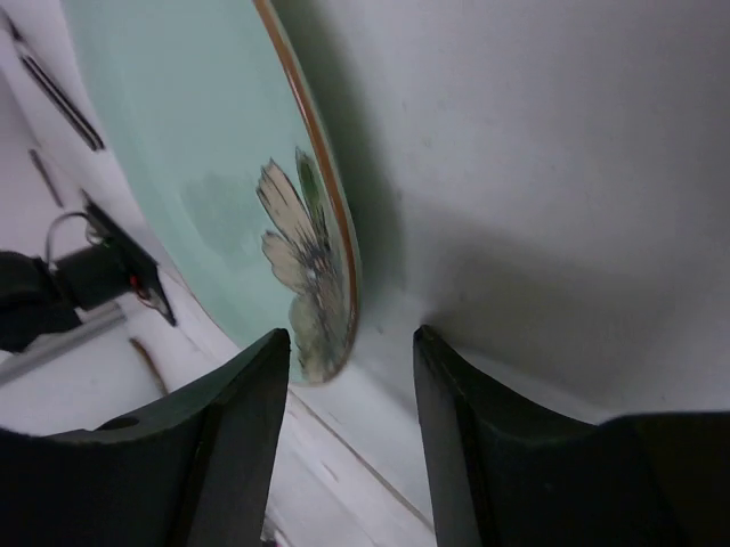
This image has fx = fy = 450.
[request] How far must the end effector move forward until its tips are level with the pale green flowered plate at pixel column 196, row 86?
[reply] 8.4 centimeters
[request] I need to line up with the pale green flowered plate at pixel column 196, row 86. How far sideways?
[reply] 5.9 centimeters to the left
